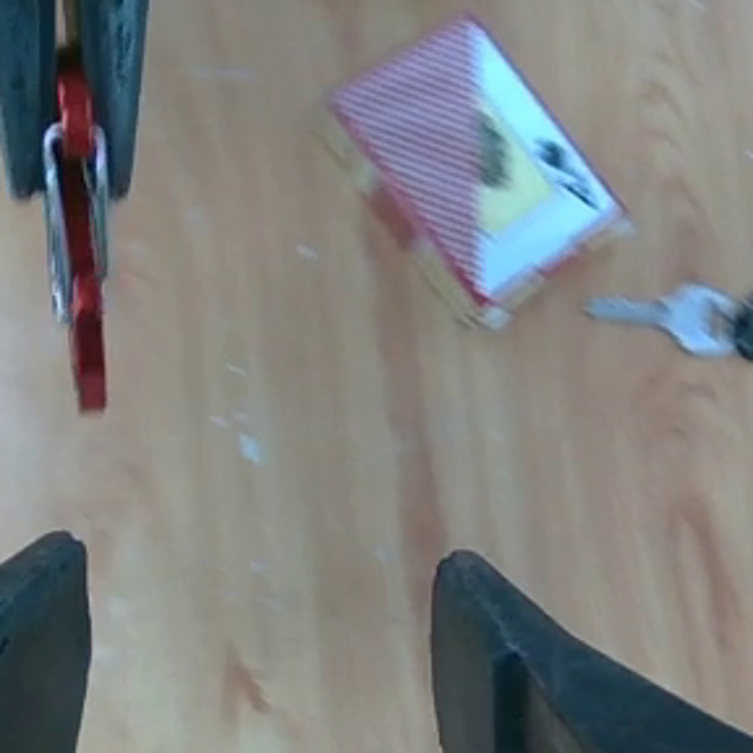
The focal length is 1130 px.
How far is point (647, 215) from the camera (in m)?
0.403
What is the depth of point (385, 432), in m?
0.373
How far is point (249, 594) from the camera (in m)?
0.356
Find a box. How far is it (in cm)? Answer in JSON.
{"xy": [487, 192], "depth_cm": 37.2}
